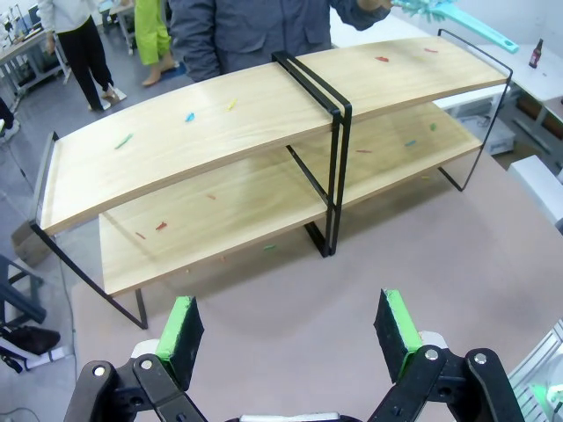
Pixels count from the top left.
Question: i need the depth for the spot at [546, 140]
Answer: 1864 millimetres

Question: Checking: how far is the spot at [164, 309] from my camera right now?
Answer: 604 millimetres

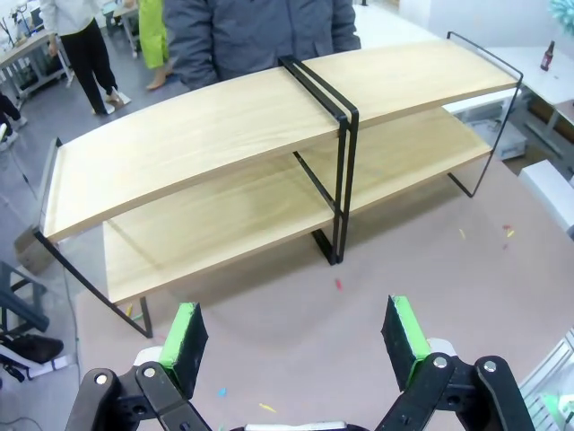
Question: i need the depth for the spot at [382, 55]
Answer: 512 millimetres

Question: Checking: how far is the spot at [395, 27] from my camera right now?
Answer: 1390 millimetres

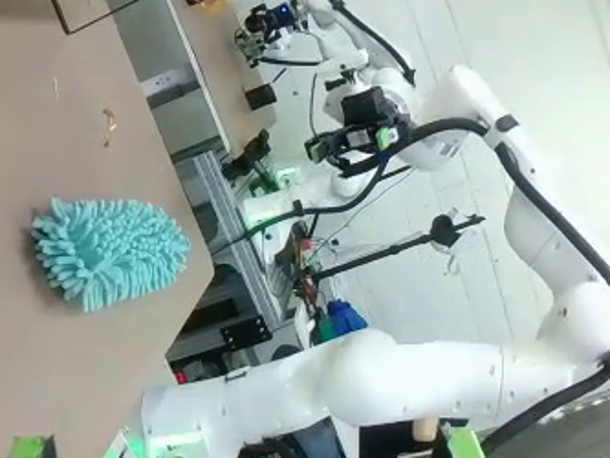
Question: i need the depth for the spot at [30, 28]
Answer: 716 millimetres

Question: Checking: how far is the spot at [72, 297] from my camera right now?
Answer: 606 millimetres

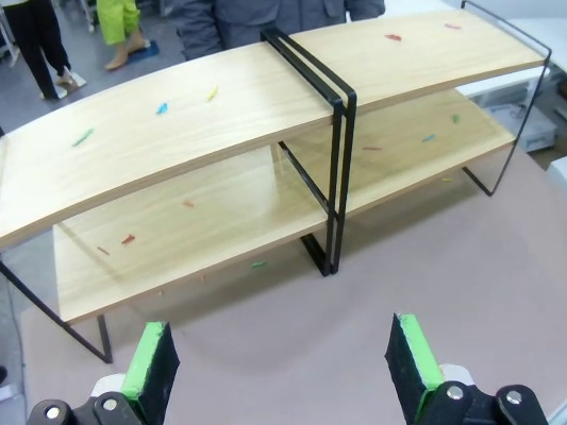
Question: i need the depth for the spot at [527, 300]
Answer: 601 millimetres

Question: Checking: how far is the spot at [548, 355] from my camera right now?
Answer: 531 millimetres

